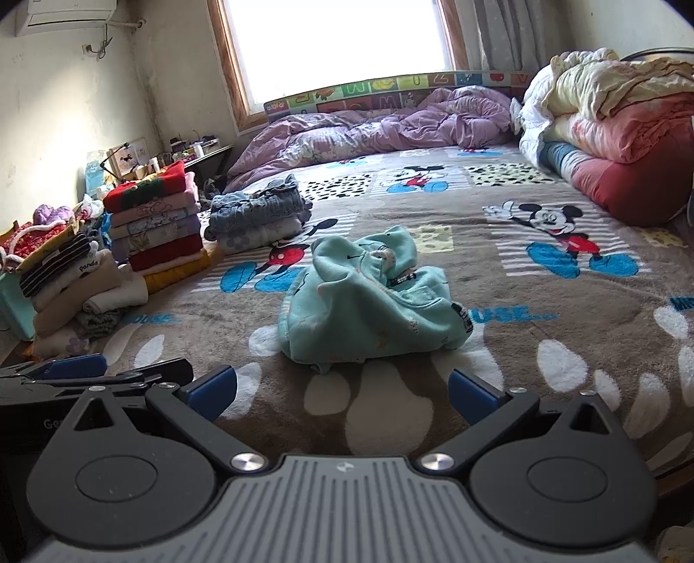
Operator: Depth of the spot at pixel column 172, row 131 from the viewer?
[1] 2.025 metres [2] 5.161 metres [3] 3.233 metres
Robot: 1
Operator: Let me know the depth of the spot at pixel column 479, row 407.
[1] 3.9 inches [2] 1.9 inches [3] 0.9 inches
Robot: 1
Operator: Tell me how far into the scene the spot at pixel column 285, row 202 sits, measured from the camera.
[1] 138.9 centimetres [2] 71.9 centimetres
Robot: 2
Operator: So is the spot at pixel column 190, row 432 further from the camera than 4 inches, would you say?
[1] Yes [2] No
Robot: 2
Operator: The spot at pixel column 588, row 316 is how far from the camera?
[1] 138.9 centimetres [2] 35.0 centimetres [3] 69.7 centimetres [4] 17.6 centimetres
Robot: 2
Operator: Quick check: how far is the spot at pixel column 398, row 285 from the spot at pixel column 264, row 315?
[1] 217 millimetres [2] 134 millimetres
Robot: 1
